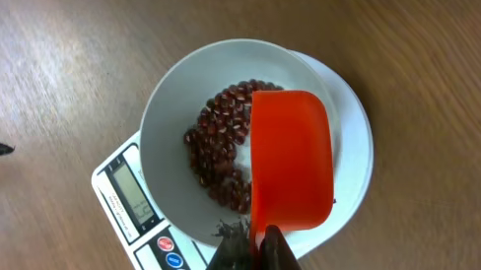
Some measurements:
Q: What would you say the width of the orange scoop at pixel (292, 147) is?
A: 30 millimetres.
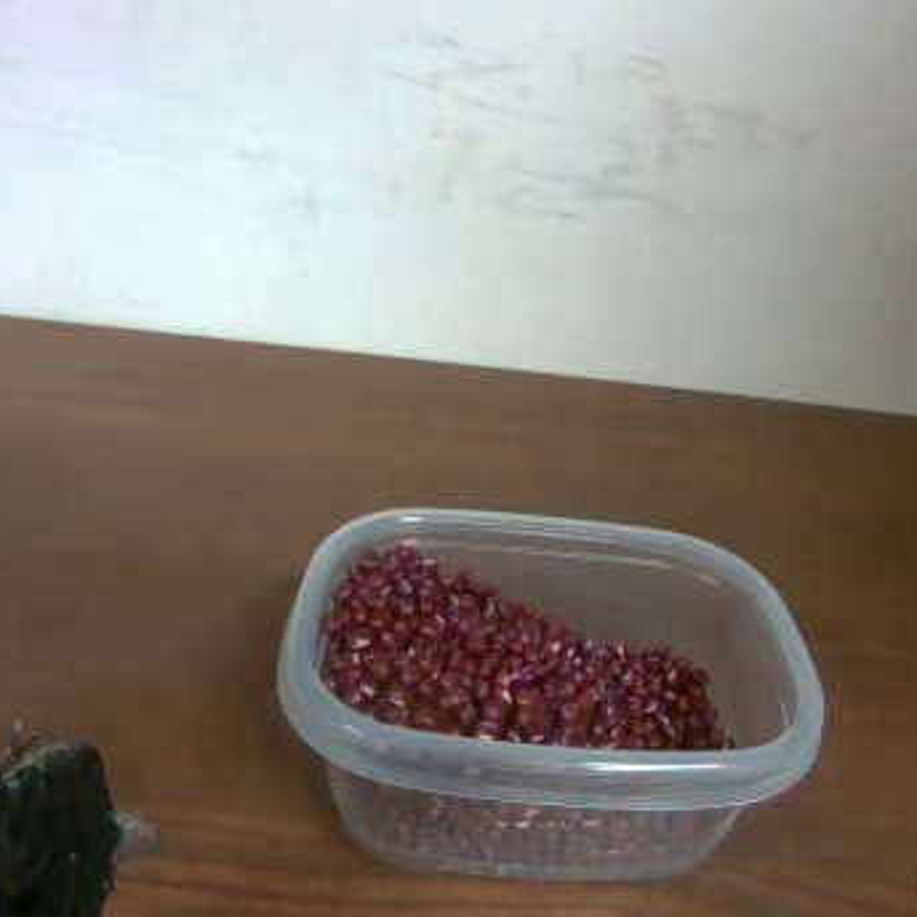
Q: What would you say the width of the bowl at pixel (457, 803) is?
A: 156 millimetres.
